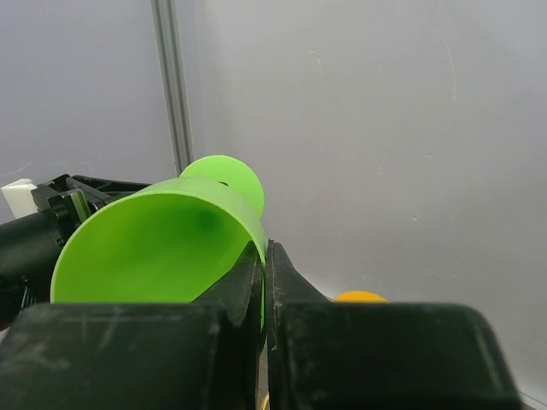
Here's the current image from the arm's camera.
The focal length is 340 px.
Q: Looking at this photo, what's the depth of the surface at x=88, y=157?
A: 58.1 cm.
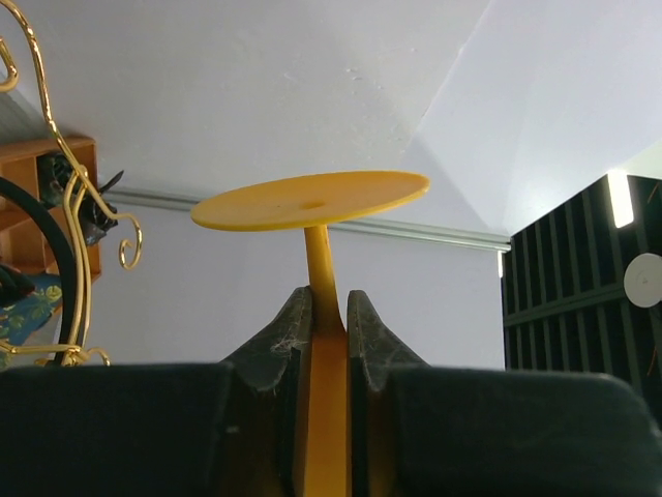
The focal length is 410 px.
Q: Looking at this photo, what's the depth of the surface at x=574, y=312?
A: 214.7 cm.
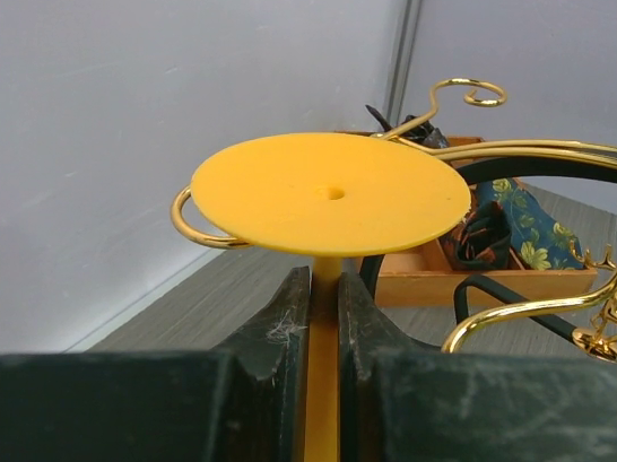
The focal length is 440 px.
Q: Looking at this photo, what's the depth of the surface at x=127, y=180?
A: 41.8 cm.
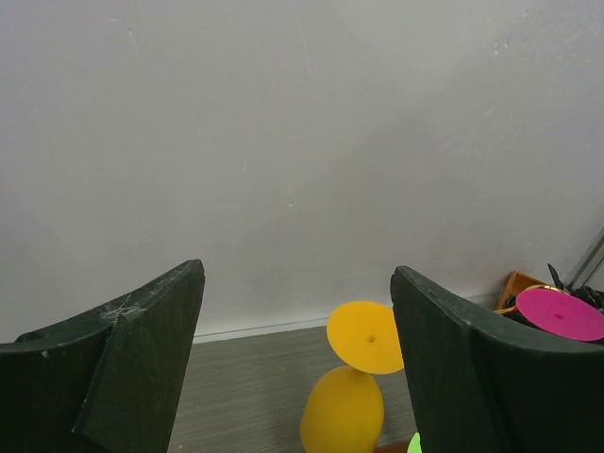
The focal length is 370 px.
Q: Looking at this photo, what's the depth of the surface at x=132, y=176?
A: 43.7 cm.
